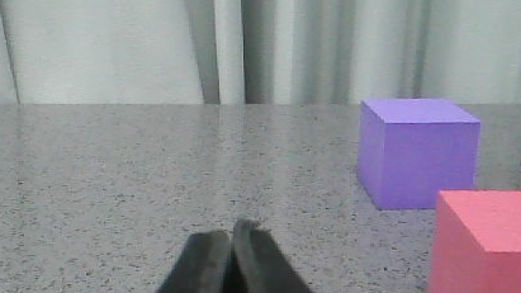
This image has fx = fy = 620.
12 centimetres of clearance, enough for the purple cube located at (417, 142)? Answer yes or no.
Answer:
yes
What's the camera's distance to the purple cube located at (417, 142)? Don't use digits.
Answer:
forty centimetres
